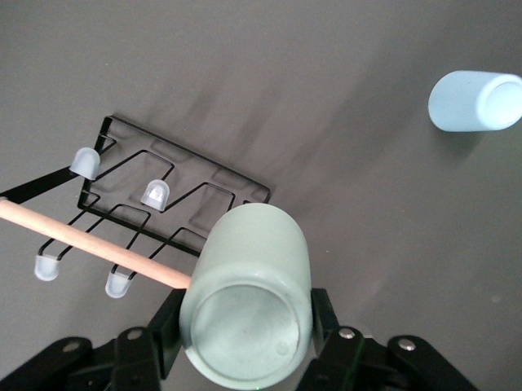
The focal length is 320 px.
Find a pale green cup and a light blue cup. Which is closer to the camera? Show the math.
Pale green cup: at (253, 281), depth ≈ 12.4 cm
Light blue cup: at (475, 101), depth ≈ 33.5 cm
Depths: 12.4 < 33.5
Answer: pale green cup
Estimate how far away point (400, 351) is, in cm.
10.1
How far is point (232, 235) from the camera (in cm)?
16.4
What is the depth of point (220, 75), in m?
0.385
